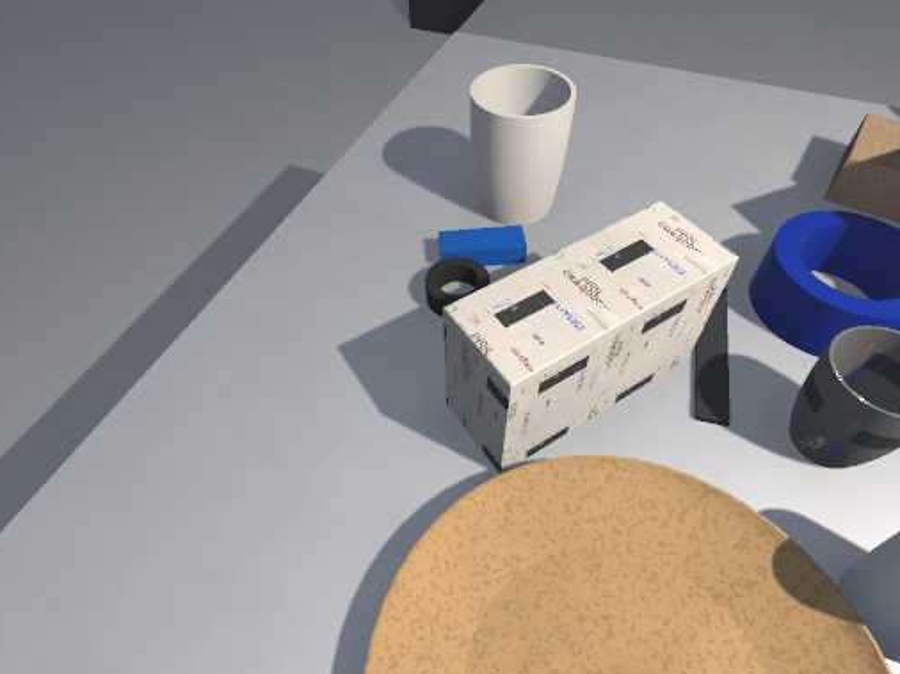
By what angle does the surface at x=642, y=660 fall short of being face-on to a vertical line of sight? 0 deg
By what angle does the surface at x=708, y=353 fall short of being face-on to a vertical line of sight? 0 deg
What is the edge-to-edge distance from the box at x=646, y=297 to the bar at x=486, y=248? 8.0 centimetres
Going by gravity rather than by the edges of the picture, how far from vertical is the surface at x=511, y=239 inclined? 88 deg
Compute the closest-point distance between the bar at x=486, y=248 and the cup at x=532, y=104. 1.8 centimetres
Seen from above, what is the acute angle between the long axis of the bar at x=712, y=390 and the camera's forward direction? 16 deg
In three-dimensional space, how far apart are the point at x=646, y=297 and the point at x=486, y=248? 17.5 centimetres
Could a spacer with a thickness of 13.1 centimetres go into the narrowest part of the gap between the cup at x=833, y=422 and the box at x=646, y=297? no
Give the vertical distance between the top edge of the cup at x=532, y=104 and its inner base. 10.1 centimetres
